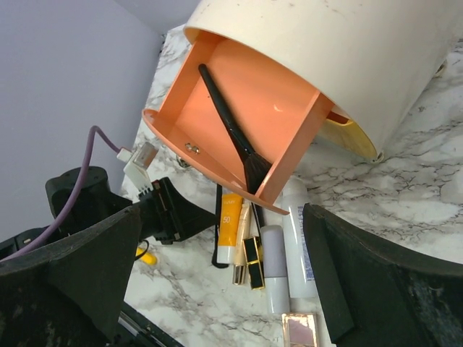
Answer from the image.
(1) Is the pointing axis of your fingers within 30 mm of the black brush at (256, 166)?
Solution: No
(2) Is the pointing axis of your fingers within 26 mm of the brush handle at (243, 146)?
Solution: No
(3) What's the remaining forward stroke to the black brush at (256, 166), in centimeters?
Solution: 8.0 cm
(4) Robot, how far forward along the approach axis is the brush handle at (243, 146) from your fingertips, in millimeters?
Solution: 108 mm
